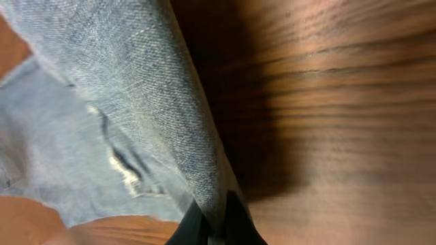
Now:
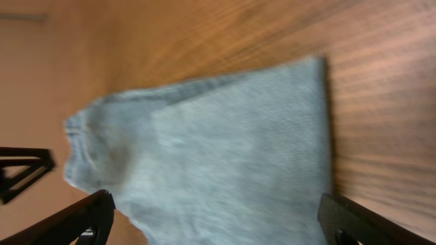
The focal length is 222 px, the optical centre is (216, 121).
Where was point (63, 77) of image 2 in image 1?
out of view
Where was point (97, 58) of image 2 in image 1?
out of view
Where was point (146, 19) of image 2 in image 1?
out of view
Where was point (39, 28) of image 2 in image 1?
out of view
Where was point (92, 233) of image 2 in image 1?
on the gripper
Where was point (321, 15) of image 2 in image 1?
out of view
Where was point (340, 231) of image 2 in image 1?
on the gripper
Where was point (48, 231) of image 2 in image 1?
on the gripper
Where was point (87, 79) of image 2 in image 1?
out of view
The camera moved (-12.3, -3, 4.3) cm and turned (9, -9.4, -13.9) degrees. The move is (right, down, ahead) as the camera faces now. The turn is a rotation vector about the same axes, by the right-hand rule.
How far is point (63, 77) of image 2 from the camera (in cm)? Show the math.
Match in image 1: out of view, so can't triangulate
Depth ~ 64.5 cm
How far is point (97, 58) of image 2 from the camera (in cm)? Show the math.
Match in image 1: out of view, so can't triangulate
Depth ~ 43.9 cm
